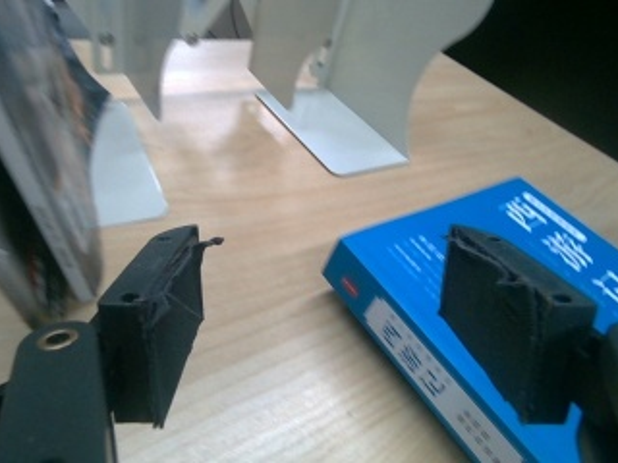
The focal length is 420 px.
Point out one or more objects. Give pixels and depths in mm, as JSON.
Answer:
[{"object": "leaning books", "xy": [14, 157], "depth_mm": 126}]

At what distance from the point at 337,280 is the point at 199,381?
84mm

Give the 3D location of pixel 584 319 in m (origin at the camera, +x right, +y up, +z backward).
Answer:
(0.042, -0.014, -0.067)

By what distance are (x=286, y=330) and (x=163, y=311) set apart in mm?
153

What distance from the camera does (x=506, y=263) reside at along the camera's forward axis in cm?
8.0

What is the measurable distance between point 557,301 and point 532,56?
1325 mm

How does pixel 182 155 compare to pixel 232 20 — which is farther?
pixel 232 20

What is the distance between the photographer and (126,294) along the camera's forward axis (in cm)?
6.7

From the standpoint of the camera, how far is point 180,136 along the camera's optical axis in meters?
0.316

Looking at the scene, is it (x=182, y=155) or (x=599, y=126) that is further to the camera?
(x=599, y=126)

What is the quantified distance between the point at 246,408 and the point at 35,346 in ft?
0.457

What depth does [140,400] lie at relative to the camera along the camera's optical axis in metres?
0.068

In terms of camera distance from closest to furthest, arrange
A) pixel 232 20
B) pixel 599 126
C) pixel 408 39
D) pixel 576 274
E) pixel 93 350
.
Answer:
pixel 93 350 → pixel 576 274 → pixel 408 39 → pixel 599 126 → pixel 232 20

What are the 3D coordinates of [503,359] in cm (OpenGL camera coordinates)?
(3.5, -2.4, -7.9)

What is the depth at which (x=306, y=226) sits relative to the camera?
0.281m

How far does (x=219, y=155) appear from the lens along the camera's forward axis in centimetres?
31.2

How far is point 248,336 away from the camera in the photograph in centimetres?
21.0

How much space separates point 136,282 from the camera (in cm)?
7.1
